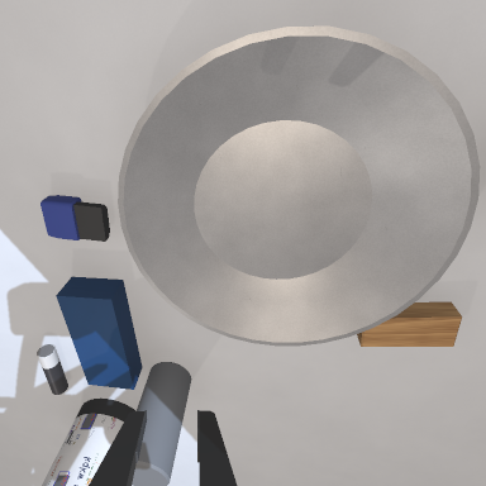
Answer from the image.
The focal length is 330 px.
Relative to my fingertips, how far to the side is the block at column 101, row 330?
2.2 inches left.
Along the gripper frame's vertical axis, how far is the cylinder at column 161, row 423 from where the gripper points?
2.9 inches down.
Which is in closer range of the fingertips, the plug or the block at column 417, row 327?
The plug.
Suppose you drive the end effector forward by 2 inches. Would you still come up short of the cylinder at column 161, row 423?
Yes.
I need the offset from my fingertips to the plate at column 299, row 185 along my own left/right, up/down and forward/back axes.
2.5 inches right, 3.4 inches up and 2.3 inches forward.
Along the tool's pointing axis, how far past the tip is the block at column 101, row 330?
3.9 inches.
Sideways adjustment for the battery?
4.4 inches left.
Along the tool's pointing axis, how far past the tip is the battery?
5.4 inches.
